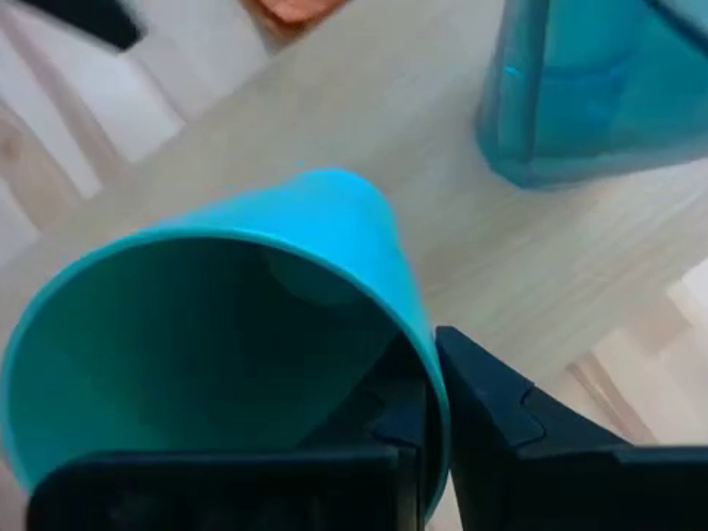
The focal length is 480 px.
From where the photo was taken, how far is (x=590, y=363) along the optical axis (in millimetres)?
351

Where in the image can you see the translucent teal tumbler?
(664, 89)

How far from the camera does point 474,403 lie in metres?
0.073

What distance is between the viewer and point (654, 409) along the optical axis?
345 mm

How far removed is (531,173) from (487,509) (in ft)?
0.475

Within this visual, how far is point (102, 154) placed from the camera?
0.387m

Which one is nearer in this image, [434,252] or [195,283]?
[195,283]

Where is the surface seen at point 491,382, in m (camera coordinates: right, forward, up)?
(0.022, 0.075, -0.019)

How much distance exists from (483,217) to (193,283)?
0.132m

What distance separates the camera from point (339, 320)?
0.182 metres

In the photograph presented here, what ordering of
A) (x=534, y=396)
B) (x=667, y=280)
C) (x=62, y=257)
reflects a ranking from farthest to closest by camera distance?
(x=62, y=257)
(x=667, y=280)
(x=534, y=396)

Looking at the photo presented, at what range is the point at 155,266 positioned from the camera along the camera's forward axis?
0.128 meters

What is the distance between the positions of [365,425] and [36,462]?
0.067 meters

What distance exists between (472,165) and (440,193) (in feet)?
0.066

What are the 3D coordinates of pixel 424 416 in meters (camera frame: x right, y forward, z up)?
(0.010, 0.065, -0.021)

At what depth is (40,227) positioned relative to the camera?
1.280 feet

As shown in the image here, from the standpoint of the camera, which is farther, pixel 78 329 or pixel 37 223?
pixel 37 223

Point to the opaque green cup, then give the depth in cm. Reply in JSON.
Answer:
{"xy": [221, 354], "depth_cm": 15.0}

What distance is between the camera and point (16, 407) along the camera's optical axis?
89 millimetres
